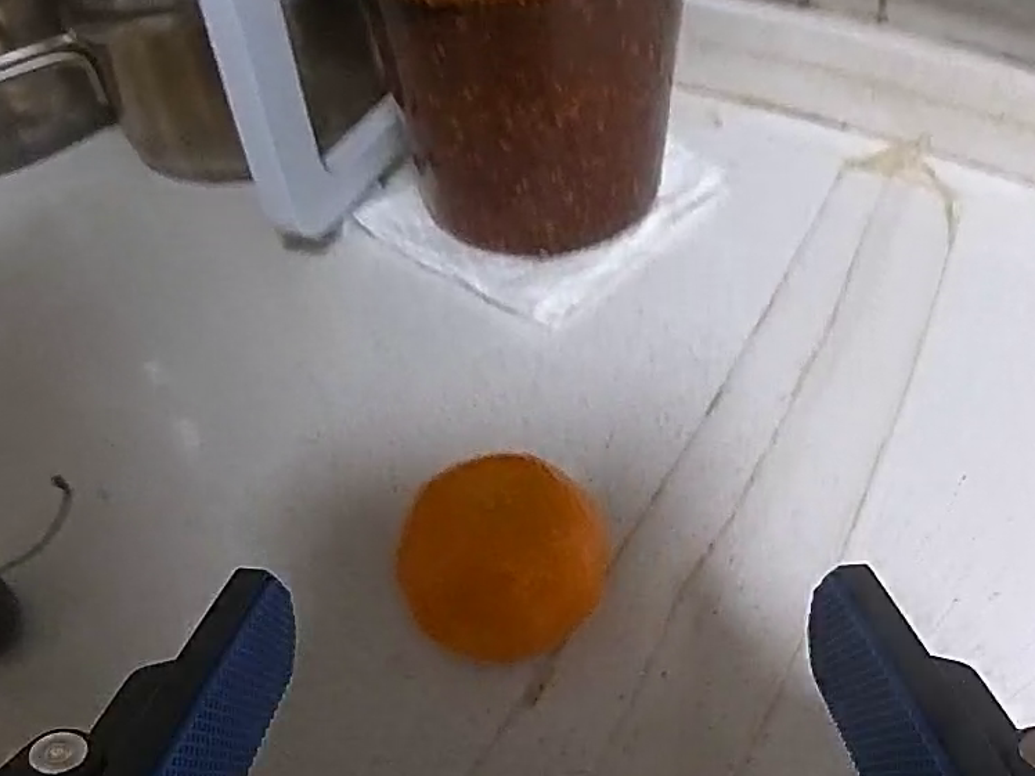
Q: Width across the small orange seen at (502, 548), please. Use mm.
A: ~45 millimeters
